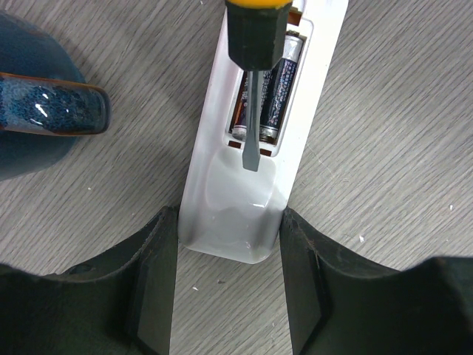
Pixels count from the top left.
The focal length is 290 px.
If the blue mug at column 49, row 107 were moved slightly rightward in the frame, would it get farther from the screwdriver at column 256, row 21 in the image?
no
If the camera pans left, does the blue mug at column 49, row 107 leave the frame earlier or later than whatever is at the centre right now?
later
